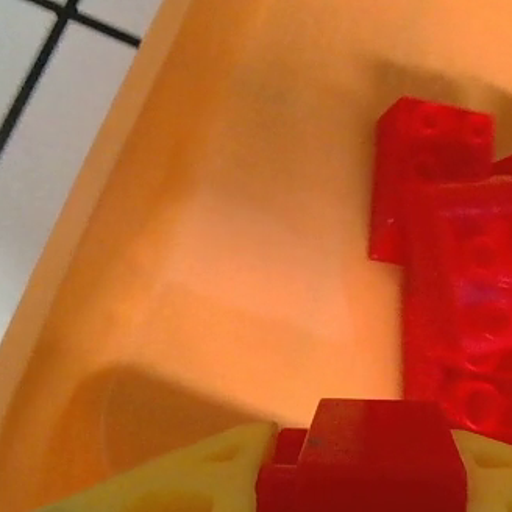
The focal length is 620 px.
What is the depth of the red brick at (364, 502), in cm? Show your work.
Physical span ≈ 2.4 cm
Edges: (258, 502), (465, 502)
Apparent span = 465 − 258 = 207 px
Depth = focal length × physical span / apparent span = 620 × 2.4 / 207 = 7.2 cm
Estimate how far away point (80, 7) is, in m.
0.18
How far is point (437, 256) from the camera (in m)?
0.16
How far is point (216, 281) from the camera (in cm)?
17.9
